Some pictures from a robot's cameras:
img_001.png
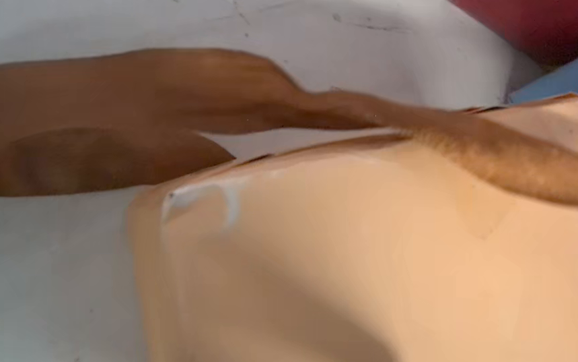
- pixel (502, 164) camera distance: 0.111 metres.
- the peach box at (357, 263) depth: 0.094 metres.
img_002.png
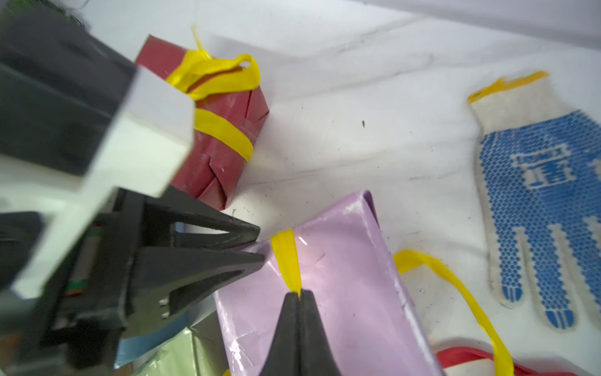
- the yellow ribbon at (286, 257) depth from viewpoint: 0.155 metres.
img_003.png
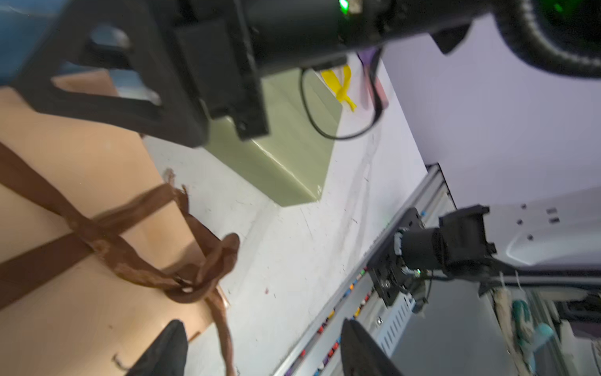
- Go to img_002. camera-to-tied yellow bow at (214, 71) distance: 0.198 metres.
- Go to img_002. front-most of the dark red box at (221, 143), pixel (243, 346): Pixel (243, 346).
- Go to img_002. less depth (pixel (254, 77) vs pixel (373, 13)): Pixel (254, 77).
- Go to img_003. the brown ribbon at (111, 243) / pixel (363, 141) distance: 0.427 metres.
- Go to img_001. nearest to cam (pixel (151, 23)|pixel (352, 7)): Pixel (151, 23).
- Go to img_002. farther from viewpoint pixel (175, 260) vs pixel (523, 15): Pixel (523, 15).
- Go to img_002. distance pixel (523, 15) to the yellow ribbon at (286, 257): 0.369 metres.
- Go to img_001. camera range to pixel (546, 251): 0.120 metres.
